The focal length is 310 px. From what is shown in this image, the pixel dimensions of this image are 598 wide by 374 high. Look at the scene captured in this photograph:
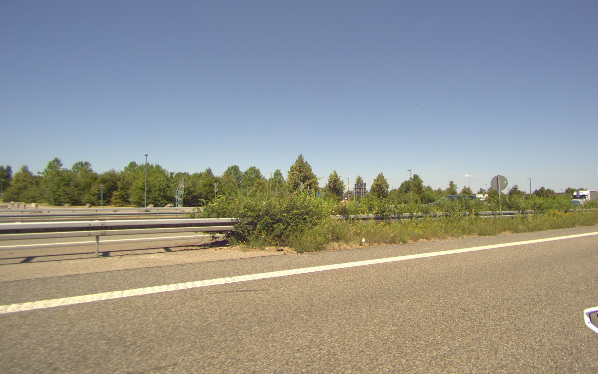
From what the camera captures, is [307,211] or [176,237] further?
[176,237]

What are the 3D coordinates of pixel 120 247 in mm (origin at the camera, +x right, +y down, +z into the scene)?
(-4411, 1371, 7480)

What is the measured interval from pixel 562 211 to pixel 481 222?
25.6ft

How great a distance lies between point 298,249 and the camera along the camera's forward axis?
24.2 ft

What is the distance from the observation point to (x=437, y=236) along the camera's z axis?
33.1ft

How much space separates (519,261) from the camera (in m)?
6.72

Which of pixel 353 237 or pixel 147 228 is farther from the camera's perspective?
pixel 353 237

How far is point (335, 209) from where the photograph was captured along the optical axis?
9.80 m

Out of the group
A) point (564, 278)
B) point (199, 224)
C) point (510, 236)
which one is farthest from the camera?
point (510, 236)

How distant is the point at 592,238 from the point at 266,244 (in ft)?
35.9

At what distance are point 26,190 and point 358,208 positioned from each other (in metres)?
59.8

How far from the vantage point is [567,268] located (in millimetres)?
6123

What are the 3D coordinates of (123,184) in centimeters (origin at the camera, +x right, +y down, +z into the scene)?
(-2492, -72, 4306)

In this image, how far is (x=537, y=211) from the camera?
15724mm

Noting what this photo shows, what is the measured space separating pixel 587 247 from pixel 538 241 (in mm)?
1153

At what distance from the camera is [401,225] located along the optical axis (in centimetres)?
1024

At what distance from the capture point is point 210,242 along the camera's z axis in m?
8.08

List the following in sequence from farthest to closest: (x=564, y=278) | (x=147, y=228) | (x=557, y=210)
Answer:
(x=557, y=210) > (x=147, y=228) > (x=564, y=278)

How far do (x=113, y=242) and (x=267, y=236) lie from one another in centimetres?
420

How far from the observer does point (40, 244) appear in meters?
8.05

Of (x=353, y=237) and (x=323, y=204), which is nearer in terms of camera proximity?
(x=353, y=237)

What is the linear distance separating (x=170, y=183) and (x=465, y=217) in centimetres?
3983

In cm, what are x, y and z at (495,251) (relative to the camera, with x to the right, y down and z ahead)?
(492, 151, 776)
